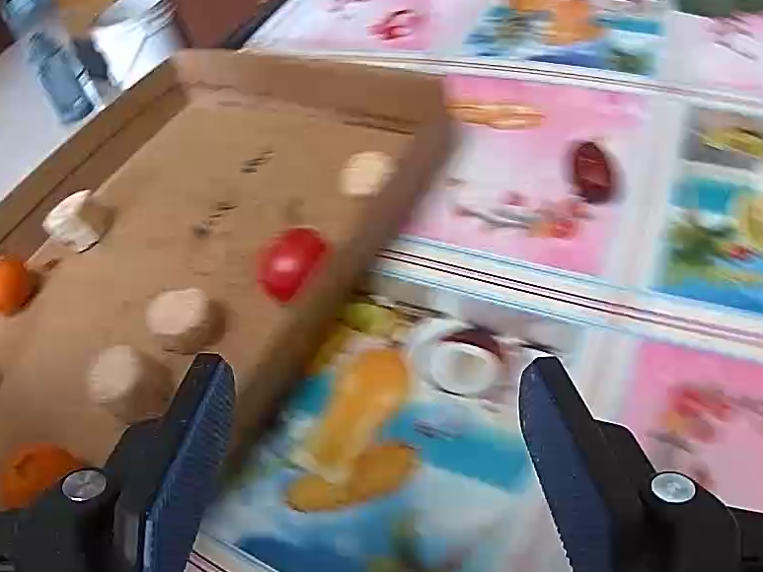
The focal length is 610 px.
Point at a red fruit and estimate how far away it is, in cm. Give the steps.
Location: (297, 250)
Edges: (265, 291), (312, 230)
Apparent size = sqrt((312 - 265)**2 + (291 - 230)**2) = 77 px
Actual size ~ 3.1 cm
Depth = focal length * actual size / apparent size = 610 * 3.1 / 77 = 24.6 cm
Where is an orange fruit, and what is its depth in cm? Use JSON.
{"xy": [1, 286], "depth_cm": 26.7}
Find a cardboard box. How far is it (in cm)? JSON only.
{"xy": [221, 153], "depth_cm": 34.0}
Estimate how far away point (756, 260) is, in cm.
21.3
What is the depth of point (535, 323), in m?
0.22
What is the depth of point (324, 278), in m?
0.22
